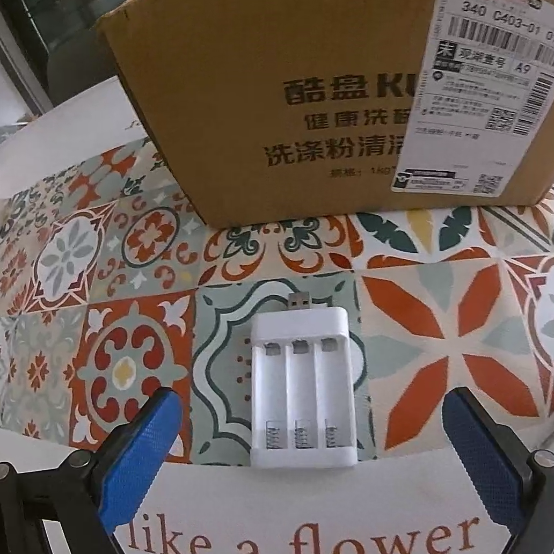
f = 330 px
Input: What's the z-distance of the cardboard box from the camera?
Output: 109 mm.
Input: Can I get the width of the white USB battery charger?
Output: 47 mm.
Input: Find the distance between the white USB battery charger and the camera.
Output: 158 mm.
Input: Estimate depth: the patterned cloth at <105, 295>.
Output: 198 mm.
